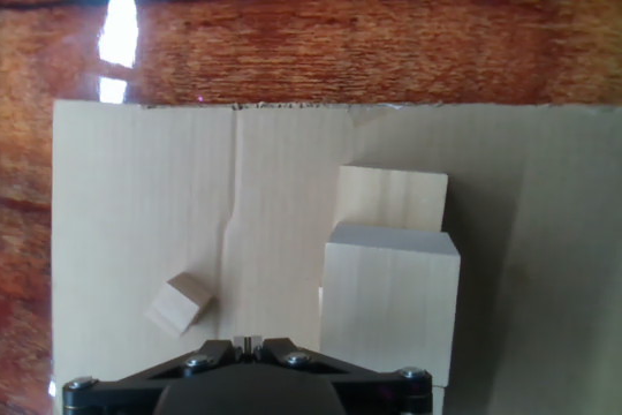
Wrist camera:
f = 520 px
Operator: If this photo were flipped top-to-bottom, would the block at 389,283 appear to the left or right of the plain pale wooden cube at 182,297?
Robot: right
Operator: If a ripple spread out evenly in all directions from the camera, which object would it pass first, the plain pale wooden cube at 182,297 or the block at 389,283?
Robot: the block
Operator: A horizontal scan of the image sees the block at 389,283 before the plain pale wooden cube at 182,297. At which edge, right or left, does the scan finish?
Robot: left
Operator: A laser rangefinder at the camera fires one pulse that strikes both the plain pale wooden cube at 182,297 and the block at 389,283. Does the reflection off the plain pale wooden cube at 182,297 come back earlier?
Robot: no
